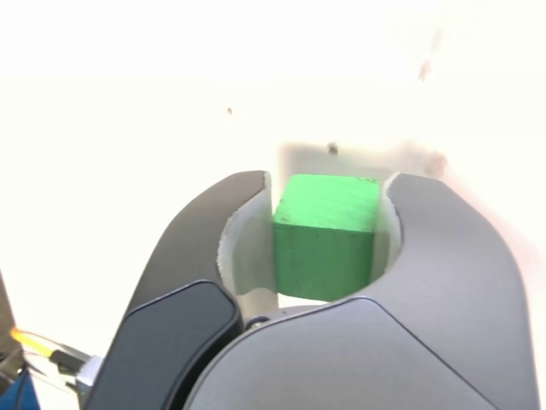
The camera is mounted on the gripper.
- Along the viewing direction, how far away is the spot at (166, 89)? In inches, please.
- Approximately 7.1 in.
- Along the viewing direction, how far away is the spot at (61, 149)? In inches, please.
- Approximately 8.9 in.
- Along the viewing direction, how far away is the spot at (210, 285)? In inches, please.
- Approximately 2.9 in.
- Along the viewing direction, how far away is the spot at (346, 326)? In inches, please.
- Approximately 2.3 in.
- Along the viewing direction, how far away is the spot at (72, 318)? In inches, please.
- Approximately 13.6 in.
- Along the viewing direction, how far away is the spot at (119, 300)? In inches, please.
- Approximately 11.9 in.
